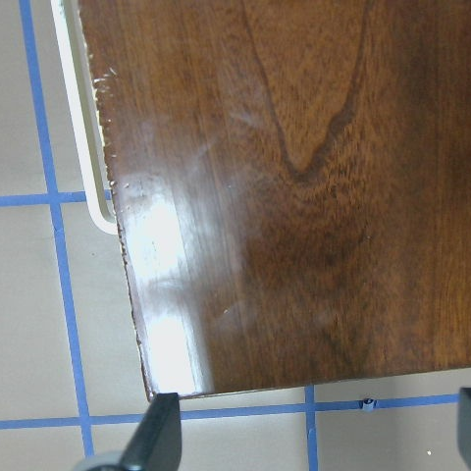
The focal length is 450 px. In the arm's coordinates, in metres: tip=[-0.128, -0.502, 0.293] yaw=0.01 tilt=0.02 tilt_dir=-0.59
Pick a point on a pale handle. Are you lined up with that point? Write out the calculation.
Pale handle: at (81, 127)
Spot straight below the gripper: (301, 320)
Offset right in the picture ≈ -0.136 m
Offset up in the picture ≈ 0.113 m
Picture right, in the arm's axes = (cos(yaw), sin(yaw)) = (cos(0.01), sin(0.01)) = (1.000, 0.010)
Picture up, in the arm's axes = (-sin(yaw), cos(yaw)) = (-0.010, 1.000)
Move = offset right * picture right + offset up * picture up = -0.136 * (1.000, 0.010) + 0.113 * (-0.010, 1.000) = (-0.137, 0.112) m
Goal = tip + move = (-0.128, -0.502) + (-0.137, 0.112) = (-0.265, -0.390) m
Length of the move = sqrt((-0.137)^2 + 0.112^2) = 0.177 m
Lined up (within 0.02 m)? 0.177 >= 0.02, so no
